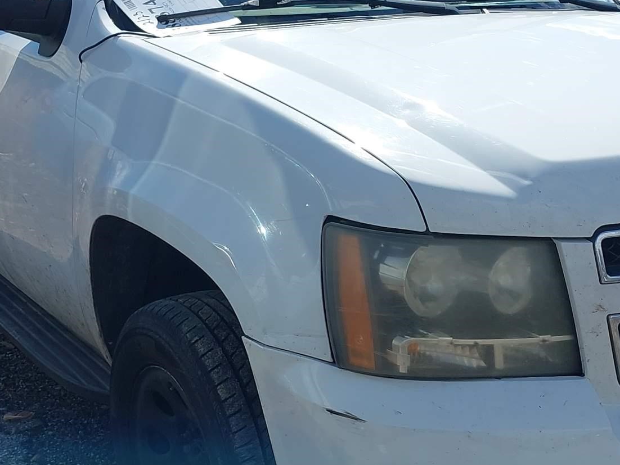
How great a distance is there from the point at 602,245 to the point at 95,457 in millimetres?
2214

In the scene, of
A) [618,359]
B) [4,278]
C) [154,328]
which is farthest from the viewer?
[4,278]

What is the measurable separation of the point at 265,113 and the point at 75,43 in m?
0.96

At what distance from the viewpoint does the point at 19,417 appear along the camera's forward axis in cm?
406

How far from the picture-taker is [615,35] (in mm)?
3031

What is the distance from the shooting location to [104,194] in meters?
2.80

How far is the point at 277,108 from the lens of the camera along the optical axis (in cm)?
232

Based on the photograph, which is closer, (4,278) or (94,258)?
(94,258)

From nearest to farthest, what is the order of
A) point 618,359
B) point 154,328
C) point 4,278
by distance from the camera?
point 618,359 < point 154,328 < point 4,278

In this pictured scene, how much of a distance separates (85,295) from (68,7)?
782mm

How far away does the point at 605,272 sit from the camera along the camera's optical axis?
6.68 ft

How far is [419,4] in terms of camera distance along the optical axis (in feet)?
10.6

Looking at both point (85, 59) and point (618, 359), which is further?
point (85, 59)

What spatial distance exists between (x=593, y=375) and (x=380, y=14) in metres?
1.44

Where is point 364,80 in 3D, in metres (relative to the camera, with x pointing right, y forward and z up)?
(0.12, 2.48, 0.33)

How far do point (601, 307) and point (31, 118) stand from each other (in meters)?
1.84

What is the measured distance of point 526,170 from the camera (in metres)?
2.06

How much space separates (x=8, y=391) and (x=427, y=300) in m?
2.65

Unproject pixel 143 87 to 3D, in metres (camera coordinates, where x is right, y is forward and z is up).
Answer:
(-0.39, 2.74, 0.34)

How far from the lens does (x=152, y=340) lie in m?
2.58

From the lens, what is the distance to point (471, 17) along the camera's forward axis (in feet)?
10.4

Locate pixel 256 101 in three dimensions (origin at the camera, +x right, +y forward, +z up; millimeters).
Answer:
(-110, 2375, 269)
